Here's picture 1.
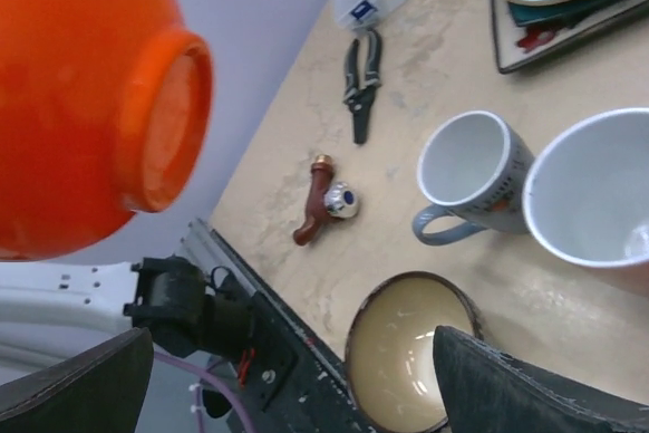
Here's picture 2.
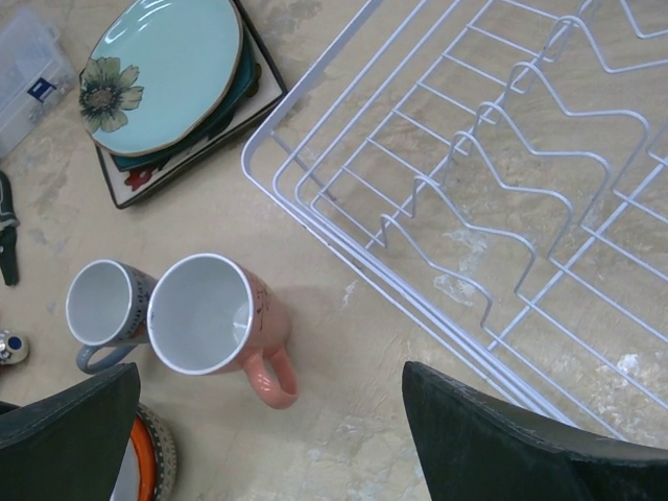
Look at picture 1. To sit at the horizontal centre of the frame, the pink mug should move left.
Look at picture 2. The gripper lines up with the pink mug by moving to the left.
